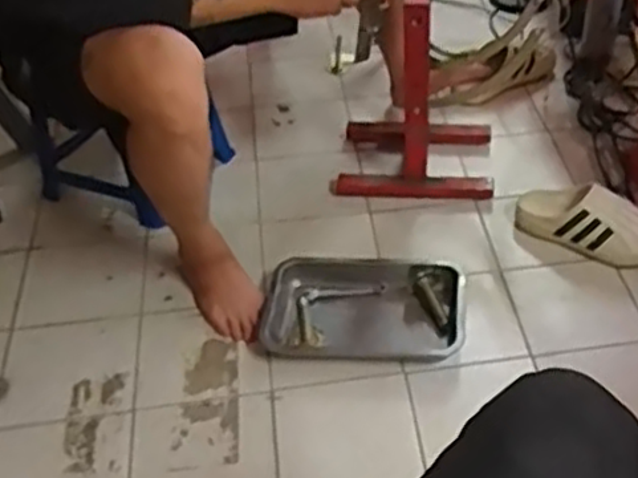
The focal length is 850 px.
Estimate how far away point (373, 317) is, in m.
1.351
